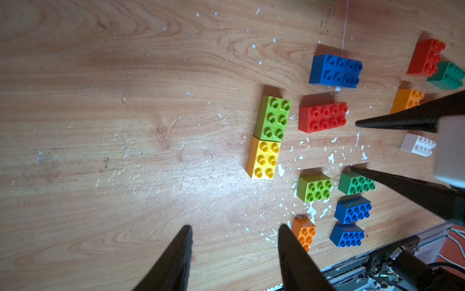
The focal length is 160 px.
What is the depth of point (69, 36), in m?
0.133
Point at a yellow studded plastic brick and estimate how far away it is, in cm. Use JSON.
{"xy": [264, 149], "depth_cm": 20.0}
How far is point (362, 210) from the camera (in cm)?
30.1
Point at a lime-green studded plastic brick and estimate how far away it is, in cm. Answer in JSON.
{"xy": [275, 107], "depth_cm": 19.0}
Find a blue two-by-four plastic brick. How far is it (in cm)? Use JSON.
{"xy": [335, 71], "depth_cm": 20.6}
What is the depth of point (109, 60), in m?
0.145
